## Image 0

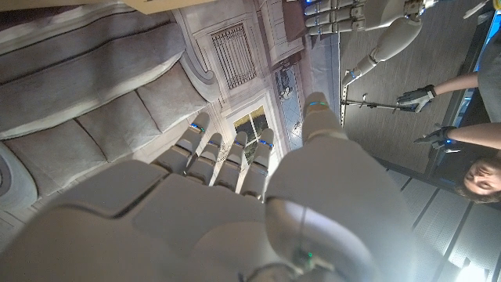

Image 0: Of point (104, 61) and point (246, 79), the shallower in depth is point (104, 61).
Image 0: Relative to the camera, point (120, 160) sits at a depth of 561 mm.
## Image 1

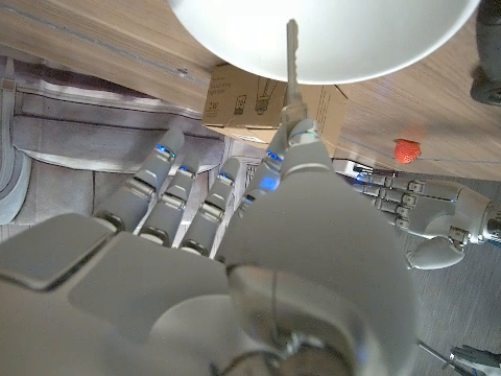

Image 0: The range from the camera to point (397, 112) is 1722 mm.
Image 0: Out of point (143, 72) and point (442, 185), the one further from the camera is point (442, 185).
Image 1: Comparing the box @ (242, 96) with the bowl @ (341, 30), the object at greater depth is the box.
